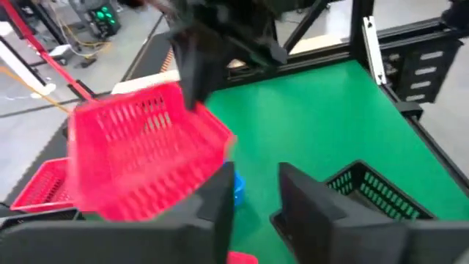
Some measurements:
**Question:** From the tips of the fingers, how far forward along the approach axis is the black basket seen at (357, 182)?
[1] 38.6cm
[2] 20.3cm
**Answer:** [2] 20.3cm

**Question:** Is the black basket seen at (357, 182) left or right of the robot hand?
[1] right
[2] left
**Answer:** [1] right

